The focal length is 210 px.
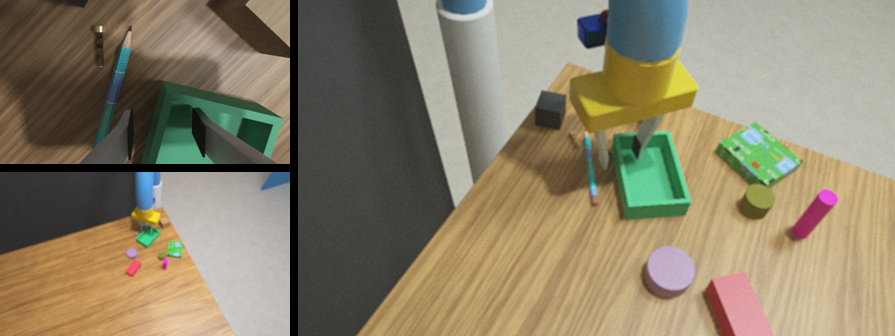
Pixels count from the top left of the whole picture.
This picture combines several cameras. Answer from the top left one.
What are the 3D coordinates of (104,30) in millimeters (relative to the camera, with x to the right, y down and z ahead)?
(-27, -35, 140)

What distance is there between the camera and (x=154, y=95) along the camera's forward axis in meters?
0.155

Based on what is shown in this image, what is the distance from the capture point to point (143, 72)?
0.498 ft

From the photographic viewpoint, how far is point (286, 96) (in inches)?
6.13

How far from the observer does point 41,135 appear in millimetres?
162

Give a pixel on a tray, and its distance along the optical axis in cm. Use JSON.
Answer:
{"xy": [182, 152], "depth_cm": 16.2}

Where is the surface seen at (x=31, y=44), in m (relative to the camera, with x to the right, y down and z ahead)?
(-0.078, -0.026, 0.148)

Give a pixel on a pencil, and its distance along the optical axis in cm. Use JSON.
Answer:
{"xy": [114, 88], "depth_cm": 14.7}

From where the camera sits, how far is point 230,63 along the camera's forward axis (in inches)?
5.92

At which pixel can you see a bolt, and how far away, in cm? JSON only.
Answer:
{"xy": [100, 44], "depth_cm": 14.2}

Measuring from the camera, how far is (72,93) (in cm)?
15.5

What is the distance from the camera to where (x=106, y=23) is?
5.68 inches

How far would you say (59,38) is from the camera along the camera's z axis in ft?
0.481
